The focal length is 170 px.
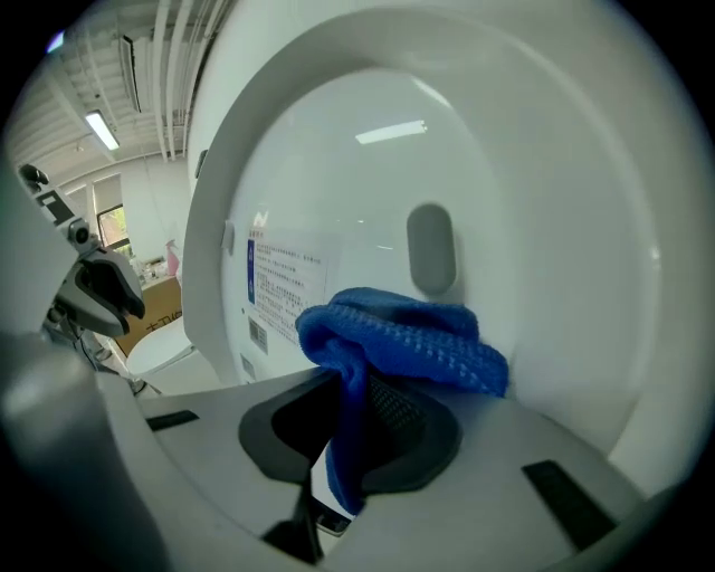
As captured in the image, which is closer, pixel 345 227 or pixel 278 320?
pixel 345 227

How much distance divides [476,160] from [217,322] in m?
0.407

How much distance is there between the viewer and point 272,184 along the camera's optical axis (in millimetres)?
147

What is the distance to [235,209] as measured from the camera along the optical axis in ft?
0.637

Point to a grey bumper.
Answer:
(430, 248)

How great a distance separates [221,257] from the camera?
23.2 centimetres

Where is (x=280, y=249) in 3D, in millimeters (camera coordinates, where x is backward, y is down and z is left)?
(-150, -34, 72)

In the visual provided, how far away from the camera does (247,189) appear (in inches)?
6.85

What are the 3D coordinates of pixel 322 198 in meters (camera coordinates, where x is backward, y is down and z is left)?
(-0.115, -0.064, 0.026)

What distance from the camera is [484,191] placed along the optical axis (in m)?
0.065

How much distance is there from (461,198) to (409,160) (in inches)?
1.40

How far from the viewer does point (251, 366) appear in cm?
24.3

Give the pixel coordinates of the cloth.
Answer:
(401, 334)

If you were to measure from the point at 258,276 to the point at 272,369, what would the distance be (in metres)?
0.128

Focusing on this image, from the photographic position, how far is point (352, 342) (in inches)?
3.93

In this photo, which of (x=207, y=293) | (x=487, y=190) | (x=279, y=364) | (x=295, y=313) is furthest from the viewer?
(x=207, y=293)

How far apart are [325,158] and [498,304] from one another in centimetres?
14.7

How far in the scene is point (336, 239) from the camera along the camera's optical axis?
114 millimetres

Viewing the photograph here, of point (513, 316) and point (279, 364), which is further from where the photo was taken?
point (279, 364)
